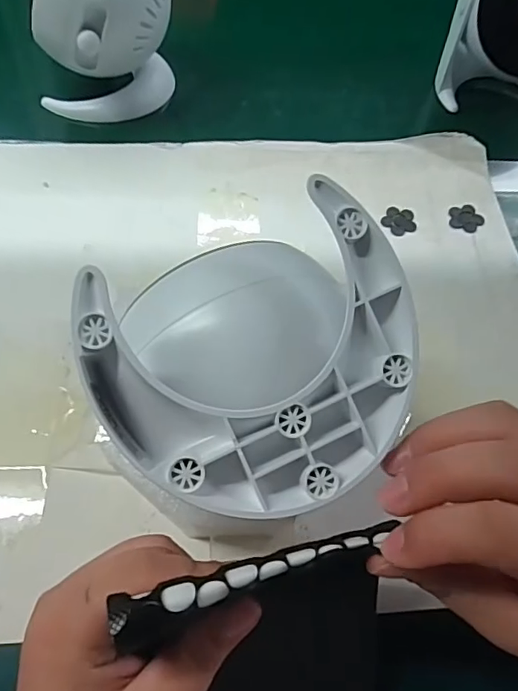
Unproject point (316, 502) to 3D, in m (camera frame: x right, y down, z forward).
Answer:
(0.020, 0.053, 0.175)

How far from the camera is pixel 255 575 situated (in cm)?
16.3

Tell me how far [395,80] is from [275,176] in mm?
213

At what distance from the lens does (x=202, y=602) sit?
158mm

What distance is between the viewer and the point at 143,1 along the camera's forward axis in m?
0.38

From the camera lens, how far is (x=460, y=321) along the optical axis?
0.35 m

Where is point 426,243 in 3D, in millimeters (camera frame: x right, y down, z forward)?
(125, -76, 385)

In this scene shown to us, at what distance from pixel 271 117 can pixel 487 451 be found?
378 mm

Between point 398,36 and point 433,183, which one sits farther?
point 398,36

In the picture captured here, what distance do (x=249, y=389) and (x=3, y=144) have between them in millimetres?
330

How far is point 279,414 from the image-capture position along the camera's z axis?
17.7 cm

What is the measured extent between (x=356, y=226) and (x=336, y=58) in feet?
1.41

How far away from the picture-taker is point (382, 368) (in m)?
0.18

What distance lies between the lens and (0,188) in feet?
1.26

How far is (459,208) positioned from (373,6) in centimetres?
24.1

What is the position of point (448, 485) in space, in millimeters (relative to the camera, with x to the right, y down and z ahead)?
(58, 43, 159)

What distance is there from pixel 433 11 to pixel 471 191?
7.66 inches

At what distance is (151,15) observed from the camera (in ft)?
1.28

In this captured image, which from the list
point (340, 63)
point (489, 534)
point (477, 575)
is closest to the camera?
point (489, 534)

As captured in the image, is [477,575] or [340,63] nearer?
[477,575]

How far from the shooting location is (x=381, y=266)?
0.19m

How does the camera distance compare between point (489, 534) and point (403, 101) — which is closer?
point (489, 534)

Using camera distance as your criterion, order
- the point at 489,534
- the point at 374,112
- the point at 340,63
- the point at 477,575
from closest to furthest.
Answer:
the point at 489,534, the point at 477,575, the point at 374,112, the point at 340,63
